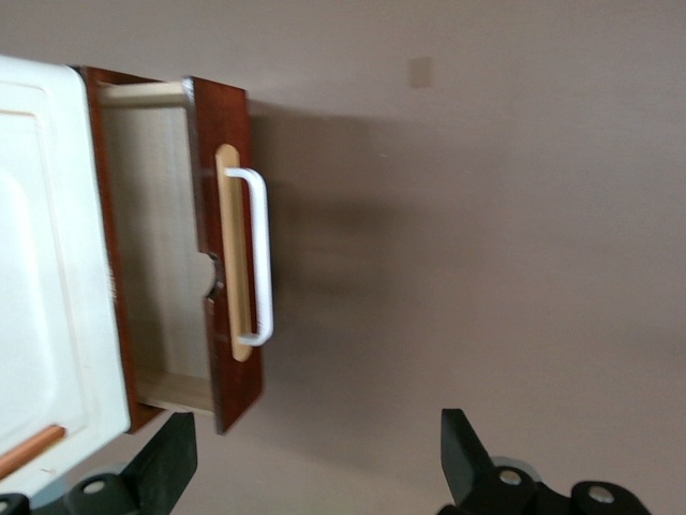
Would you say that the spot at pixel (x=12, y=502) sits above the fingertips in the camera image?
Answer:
no
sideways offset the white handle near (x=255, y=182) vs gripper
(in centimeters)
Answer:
left by 7 centimeters
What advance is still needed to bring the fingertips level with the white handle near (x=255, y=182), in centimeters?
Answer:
22 centimeters
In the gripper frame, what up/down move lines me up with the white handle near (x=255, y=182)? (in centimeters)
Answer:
up by 9 centimeters
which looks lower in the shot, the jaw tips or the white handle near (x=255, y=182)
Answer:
the jaw tips
